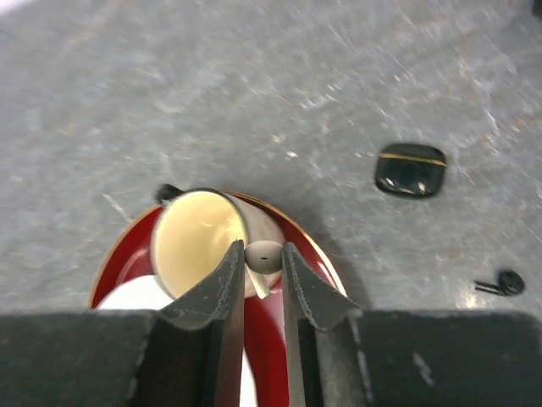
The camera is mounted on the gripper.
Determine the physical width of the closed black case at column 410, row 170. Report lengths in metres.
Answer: About 0.051 metres
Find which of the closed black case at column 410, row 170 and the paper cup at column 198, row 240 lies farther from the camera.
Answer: The paper cup
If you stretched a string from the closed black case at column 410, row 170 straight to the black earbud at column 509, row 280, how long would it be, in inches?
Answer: About 4.1 inches
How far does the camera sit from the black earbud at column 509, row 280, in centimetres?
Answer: About 23.5 centimetres
